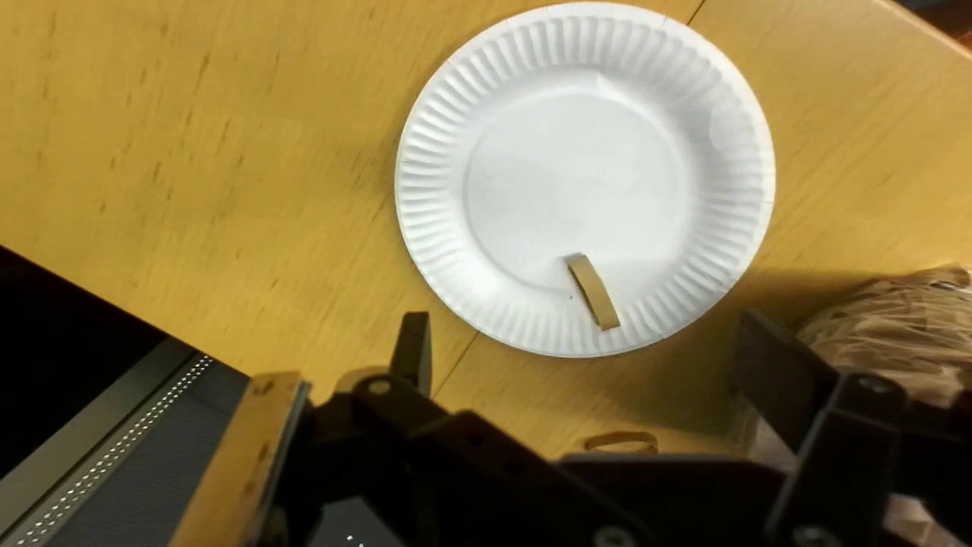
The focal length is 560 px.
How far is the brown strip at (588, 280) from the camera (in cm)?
37.8
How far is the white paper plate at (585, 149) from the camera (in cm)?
33.5
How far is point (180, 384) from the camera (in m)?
0.501
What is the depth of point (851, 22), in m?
0.282
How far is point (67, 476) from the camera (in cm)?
40.8
